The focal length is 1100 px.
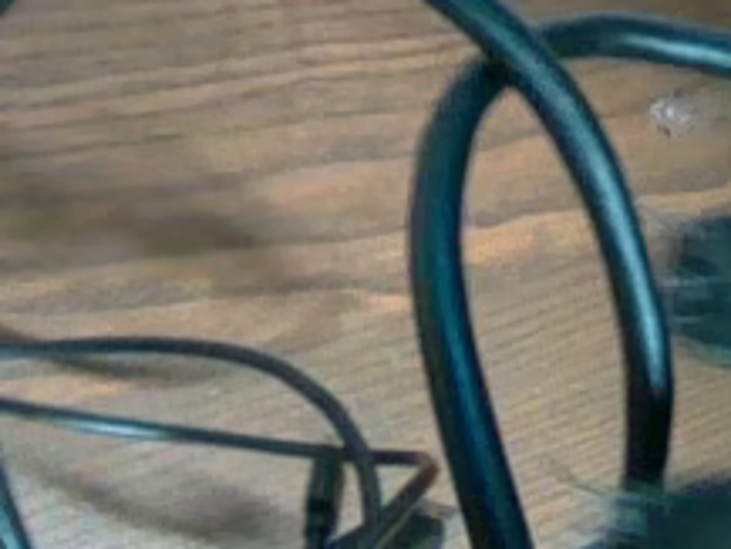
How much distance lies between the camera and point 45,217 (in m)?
0.332

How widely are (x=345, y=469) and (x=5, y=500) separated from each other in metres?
0.098

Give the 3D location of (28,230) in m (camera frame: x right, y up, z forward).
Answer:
(-0.093, 0.012, 0.330)

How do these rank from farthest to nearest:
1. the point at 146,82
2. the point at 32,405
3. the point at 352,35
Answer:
the point at 352,35 > the point at 146,82 > the point at 32,405

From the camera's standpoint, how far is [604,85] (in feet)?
1.320

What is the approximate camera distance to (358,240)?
0.362 meters

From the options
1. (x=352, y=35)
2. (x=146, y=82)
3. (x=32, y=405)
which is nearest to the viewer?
(x=32, y=405)

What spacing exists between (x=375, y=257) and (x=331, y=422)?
0.056 metres

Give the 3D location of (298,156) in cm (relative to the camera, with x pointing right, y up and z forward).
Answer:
(-2.0, 3.7, 36.0)

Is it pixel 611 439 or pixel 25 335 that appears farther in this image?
pixel 611 439

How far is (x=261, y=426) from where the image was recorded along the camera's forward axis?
0.343 metres

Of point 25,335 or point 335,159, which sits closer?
point 25,335

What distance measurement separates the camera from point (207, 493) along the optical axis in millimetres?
335

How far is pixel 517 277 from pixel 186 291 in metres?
0.112

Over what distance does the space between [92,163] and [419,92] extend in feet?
0.355

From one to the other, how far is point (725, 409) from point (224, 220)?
0.198 m

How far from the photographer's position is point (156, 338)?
0.337m

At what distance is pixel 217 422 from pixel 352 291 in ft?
0.196

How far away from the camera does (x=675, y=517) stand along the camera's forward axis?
0.339 feet

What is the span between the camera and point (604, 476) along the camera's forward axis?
381mm

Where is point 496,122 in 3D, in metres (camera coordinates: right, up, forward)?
(0.047, 0.053, 0.385)

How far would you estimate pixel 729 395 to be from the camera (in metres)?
0.403

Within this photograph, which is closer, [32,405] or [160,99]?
[32,405]
